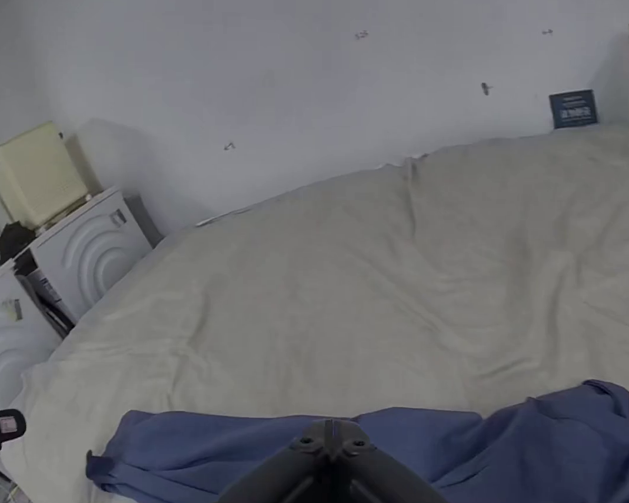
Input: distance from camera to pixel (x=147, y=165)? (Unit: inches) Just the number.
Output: 57.9
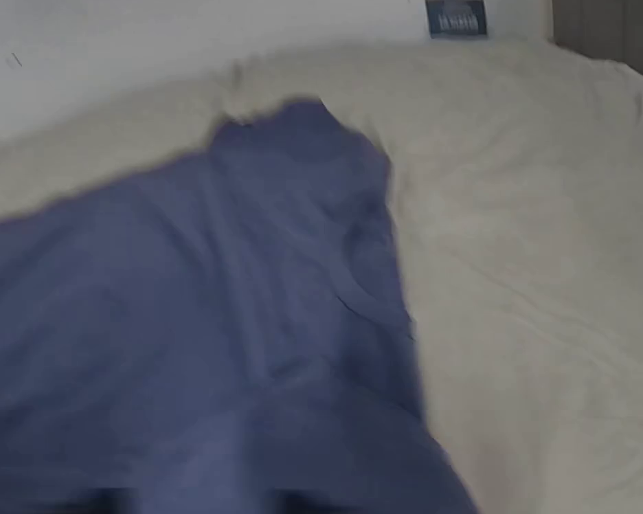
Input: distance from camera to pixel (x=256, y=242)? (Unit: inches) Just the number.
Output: 14.0
